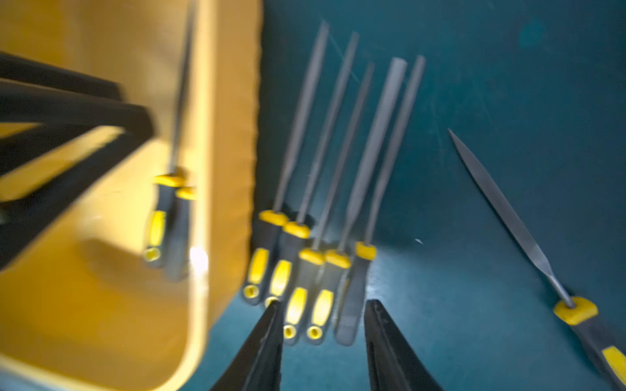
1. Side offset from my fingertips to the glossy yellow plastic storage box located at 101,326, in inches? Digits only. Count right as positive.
-5.1
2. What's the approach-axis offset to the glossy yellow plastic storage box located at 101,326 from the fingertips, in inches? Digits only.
0.8
